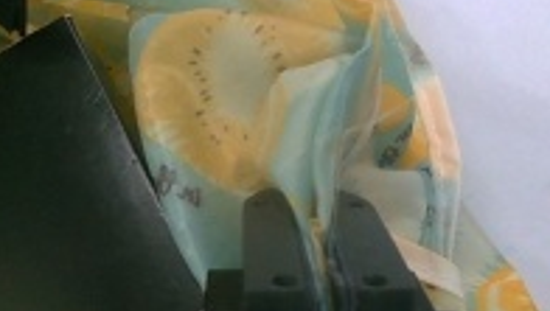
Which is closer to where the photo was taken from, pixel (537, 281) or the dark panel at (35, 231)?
dark panel at (35, 231)

